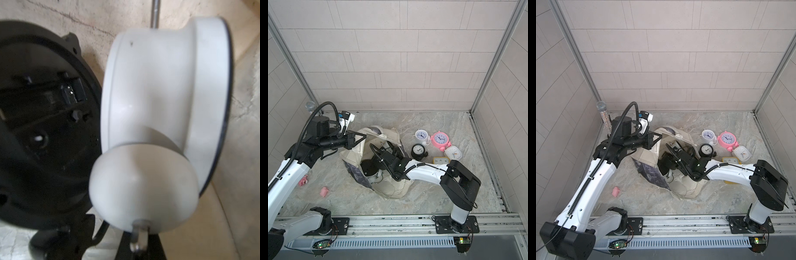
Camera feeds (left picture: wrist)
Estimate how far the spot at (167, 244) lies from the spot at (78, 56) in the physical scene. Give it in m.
Roughly 0.150 metres in a straight line.
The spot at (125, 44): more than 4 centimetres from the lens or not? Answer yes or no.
yes
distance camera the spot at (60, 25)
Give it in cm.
Somewhere near 12.8 centimetres.
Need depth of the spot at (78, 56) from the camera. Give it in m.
Close to 0.108 metres.
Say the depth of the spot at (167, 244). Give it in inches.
It's roughly 4.4 inches from the lens.
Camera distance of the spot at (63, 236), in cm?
Depth: 8.0 centimetres.
